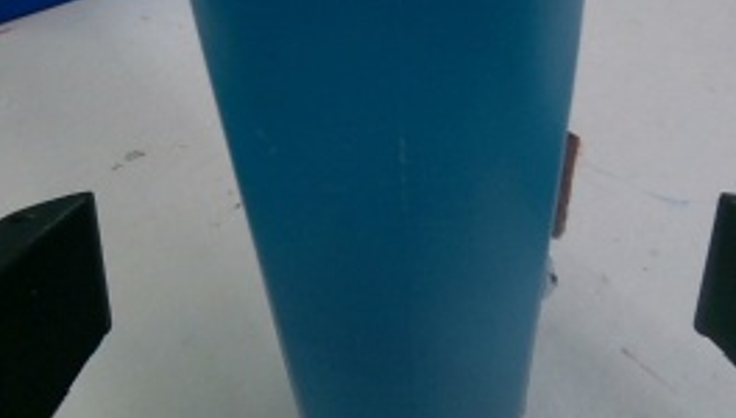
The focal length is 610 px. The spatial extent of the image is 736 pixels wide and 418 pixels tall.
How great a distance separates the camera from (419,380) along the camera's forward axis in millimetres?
85

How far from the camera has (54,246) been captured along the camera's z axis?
79 millimetres

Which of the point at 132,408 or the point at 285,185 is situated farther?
the point at 132,408

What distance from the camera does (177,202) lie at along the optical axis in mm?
243

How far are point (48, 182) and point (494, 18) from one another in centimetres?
25.2

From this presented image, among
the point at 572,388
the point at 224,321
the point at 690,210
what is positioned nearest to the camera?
the point at 572,388

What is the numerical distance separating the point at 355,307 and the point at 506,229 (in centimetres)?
2.1

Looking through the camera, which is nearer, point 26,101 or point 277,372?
point 277,372

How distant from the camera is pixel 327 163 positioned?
0.207 ft

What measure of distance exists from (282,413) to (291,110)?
0.440 feet

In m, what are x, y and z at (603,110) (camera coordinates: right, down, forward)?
(0.103, -0.044, 0.268)

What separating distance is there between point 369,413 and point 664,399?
0.381 feet

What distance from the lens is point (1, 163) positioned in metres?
0.269

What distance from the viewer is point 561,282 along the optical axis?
203 millimetres

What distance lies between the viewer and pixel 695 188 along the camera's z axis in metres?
0.229

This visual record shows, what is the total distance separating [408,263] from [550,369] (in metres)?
0.126

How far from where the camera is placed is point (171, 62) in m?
0.327

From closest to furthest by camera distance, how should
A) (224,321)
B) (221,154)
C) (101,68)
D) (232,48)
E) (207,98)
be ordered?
1. (232,48)
2. (224,321)
3. (221,154)
4. (207,98)
5. (101,68)

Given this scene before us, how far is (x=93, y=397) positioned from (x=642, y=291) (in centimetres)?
17.3

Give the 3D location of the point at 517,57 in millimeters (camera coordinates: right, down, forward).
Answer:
(14, -15, 58)

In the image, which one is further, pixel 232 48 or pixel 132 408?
pixel 132 408

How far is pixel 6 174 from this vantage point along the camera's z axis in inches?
10.36

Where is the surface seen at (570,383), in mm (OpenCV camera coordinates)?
(57, 49, 177)
